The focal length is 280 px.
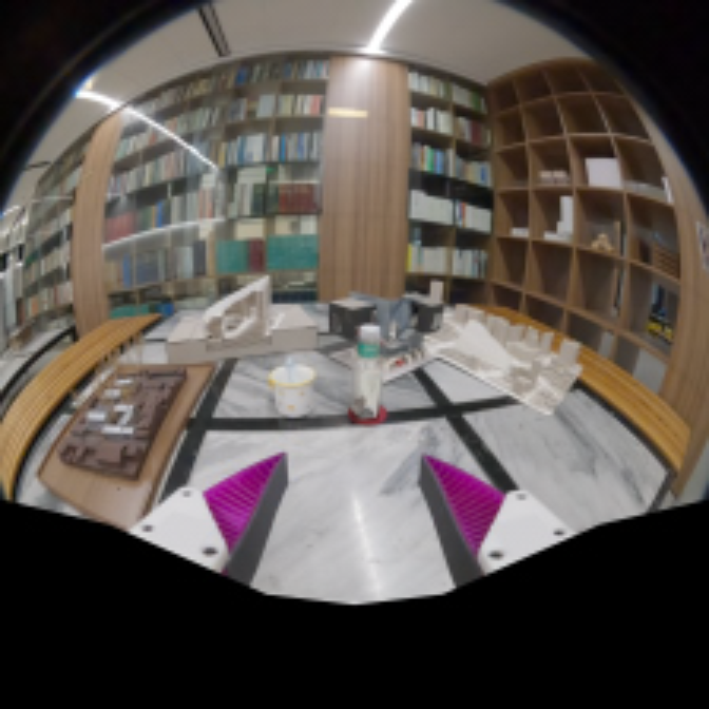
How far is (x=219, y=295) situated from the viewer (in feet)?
7.384

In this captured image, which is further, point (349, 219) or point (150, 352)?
point (349, 219)

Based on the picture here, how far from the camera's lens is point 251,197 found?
1919 mm

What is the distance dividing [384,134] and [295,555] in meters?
2.719

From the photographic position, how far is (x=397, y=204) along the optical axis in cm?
212.1

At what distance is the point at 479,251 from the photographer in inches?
97.24

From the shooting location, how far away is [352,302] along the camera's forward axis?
0.840 metres

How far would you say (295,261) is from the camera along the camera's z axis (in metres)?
2.191

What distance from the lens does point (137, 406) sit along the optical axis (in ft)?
1.600

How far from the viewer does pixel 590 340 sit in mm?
1690

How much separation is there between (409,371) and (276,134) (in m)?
2.279

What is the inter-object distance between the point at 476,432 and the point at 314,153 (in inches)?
92.67

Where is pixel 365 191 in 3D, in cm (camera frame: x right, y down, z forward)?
(8.9, -136.6, 204.7)

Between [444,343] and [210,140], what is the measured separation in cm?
251.3

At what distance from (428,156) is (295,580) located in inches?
111.92

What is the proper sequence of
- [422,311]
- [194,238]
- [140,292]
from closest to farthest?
[422,311] < [194,238] < [140,292]

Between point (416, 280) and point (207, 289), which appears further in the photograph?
point (416, 280)

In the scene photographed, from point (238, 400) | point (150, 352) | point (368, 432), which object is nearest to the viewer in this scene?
point (368, 432)

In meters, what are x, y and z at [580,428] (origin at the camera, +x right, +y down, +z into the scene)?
(0.607, 0.202, 0.529)

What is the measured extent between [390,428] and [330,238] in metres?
1.956

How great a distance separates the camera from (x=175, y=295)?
2.125 meters

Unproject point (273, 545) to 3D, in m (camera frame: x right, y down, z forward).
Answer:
(-0.115, 0.272, 0.308)
